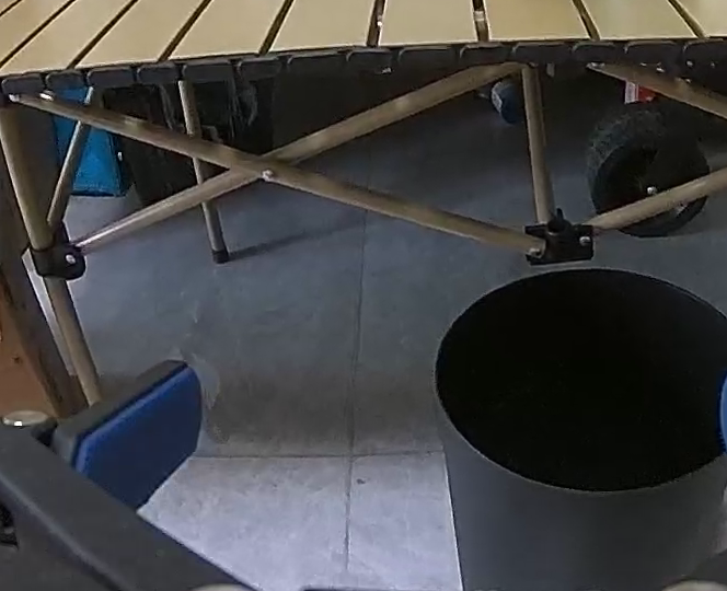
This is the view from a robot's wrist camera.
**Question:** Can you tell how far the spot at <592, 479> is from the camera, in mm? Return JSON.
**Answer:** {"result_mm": 727}

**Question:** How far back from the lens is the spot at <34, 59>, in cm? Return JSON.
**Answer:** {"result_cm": 46.6}

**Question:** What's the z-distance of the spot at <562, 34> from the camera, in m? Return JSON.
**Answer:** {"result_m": 0.412}

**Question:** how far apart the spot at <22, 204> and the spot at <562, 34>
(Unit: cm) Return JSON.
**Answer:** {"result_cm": 42.0}

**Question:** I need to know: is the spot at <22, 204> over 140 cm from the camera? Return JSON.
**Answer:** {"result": false}

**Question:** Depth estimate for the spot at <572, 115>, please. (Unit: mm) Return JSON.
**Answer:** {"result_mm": 1365}

